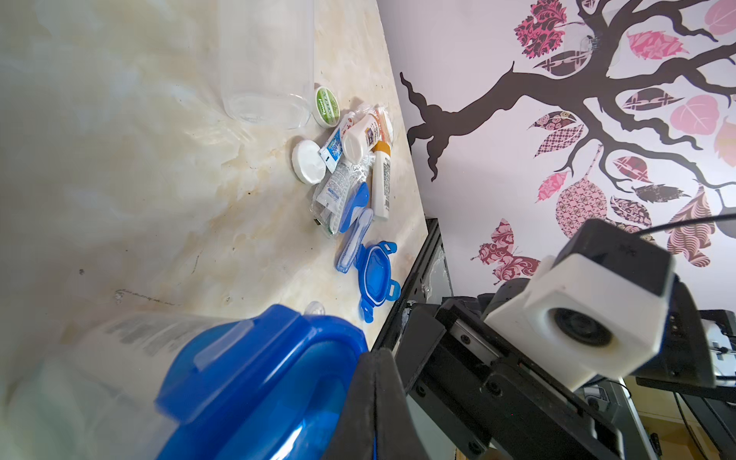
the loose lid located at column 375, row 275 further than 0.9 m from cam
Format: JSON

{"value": false}

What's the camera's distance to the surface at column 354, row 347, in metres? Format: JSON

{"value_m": 0.104}

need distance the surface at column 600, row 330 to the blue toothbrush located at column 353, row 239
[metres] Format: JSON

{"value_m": 0.273}

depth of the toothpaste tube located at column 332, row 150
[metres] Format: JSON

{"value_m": 0.311}

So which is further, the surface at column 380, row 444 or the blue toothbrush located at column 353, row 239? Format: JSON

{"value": "blue toothbrush located at column 353, row 239"}

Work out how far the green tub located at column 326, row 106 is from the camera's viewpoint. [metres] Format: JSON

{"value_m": 0.320}

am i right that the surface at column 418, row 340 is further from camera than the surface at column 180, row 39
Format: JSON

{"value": false}

